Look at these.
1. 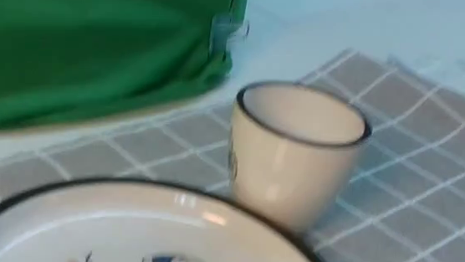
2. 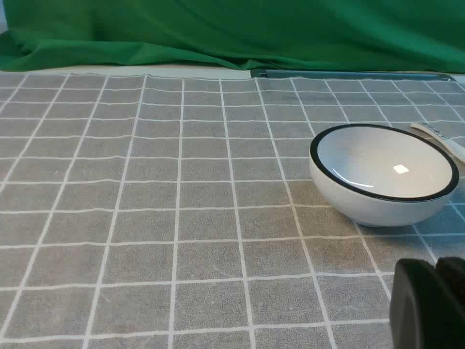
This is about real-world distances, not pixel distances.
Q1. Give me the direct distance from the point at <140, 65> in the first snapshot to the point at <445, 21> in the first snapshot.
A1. About 49.7 centimetres

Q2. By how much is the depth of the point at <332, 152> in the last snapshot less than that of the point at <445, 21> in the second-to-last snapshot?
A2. 53.6 centimetres

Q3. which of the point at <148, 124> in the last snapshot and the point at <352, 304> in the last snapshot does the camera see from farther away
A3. The point at <148, 124> in the last snapshot

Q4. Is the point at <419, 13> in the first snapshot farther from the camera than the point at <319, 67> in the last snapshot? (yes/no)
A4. Yes

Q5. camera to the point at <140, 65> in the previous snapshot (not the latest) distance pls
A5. About 51.9 centimetres

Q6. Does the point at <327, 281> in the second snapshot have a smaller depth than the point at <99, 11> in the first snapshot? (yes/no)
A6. Yes

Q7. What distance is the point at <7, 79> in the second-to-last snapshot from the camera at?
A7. About 44.2 centimetres

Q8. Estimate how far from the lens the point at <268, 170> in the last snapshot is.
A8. About 40.8 centimetres

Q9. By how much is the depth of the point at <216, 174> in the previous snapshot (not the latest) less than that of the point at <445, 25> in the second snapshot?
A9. 11.5 centimetres

